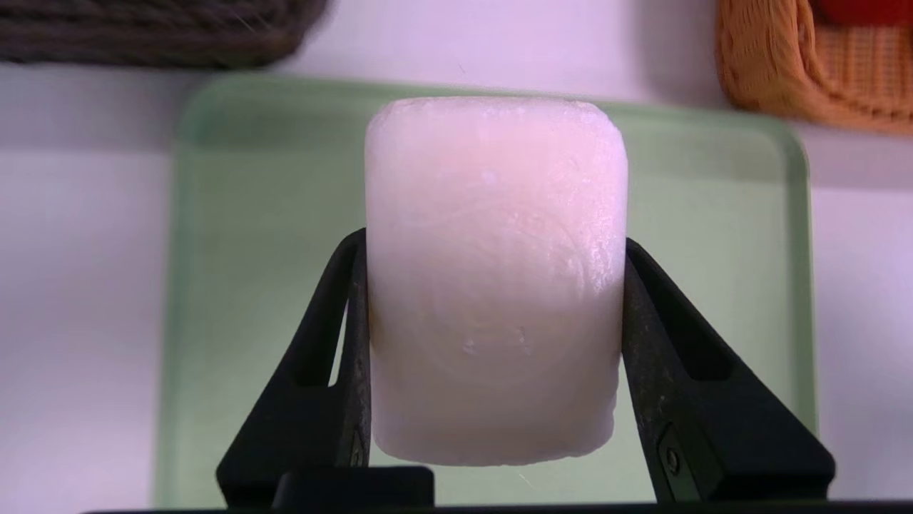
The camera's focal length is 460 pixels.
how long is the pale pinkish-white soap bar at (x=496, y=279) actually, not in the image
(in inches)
It measures roughly 3.6 inches.
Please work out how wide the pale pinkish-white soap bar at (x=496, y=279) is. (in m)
Around 0.063 metres across.
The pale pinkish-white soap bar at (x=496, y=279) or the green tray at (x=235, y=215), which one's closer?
That would be the pale pinkish-white soap bar.
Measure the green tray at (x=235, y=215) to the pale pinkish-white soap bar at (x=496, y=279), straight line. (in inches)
Approximately 7.9 inches.
